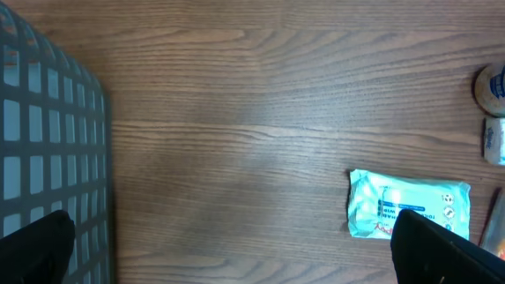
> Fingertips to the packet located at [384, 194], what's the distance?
approx. 28.3 cm
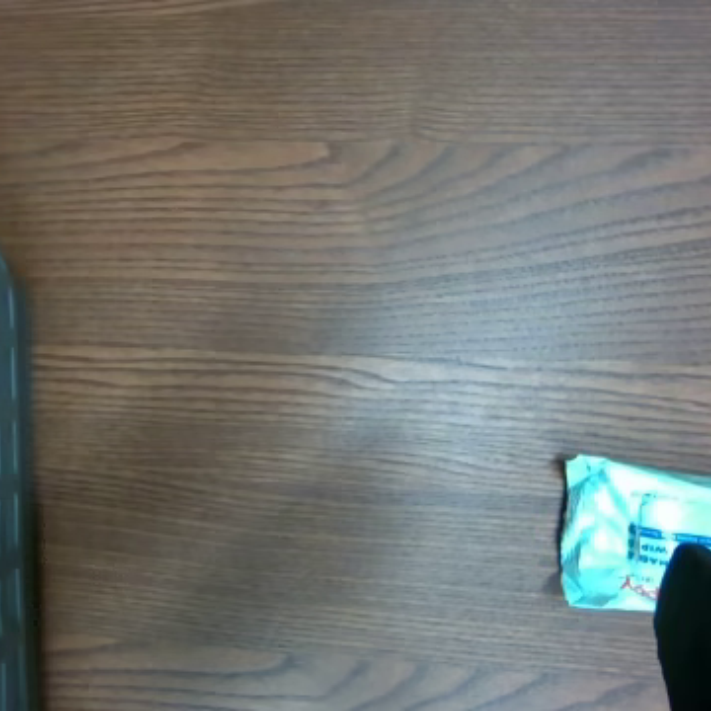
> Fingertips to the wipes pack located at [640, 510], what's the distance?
approx. 28.4 cm
